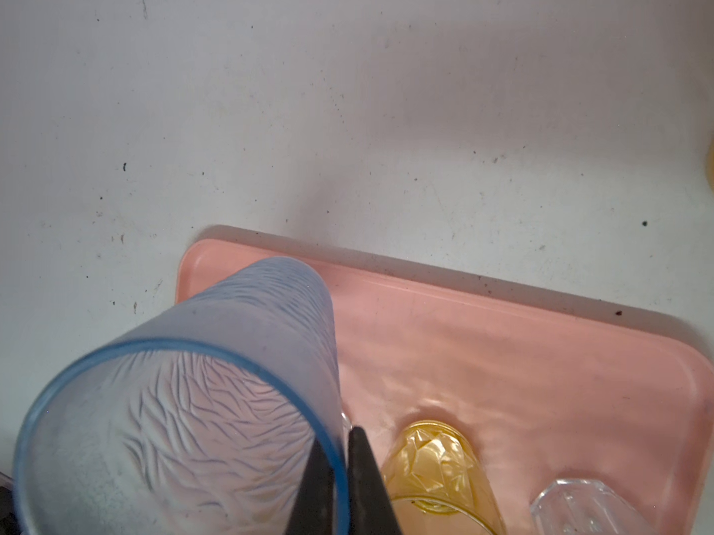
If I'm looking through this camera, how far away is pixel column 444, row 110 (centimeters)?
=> about 24.1 centimeters
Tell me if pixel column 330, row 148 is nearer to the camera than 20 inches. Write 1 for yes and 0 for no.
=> 1
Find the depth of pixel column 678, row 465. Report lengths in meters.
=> about 0.224 meters
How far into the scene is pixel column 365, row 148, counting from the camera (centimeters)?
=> about 25.5 centimeters
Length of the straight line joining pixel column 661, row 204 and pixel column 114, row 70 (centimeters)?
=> about 44.8 centimeters
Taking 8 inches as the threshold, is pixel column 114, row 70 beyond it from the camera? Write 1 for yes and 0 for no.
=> 1
